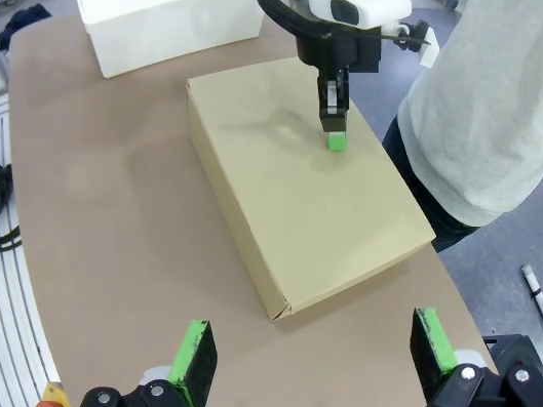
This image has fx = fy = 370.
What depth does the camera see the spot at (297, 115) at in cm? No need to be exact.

49

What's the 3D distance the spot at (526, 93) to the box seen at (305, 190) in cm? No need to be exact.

36

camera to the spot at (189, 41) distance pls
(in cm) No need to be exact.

65

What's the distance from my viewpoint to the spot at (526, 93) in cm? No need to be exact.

44

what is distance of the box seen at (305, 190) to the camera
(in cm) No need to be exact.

44

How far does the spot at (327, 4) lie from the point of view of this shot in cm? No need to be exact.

31

